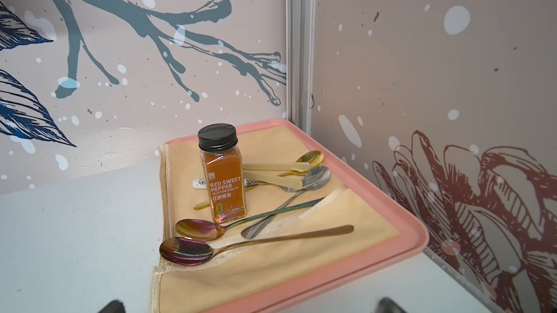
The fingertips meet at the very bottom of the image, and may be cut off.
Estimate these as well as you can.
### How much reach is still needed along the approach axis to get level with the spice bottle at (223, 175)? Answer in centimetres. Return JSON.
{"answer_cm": 18.5}

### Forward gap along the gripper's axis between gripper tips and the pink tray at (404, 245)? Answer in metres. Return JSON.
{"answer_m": 0.135}

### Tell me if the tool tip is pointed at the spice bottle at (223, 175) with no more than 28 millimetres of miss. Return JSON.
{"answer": false}

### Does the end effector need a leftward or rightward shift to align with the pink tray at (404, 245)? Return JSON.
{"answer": "right"}

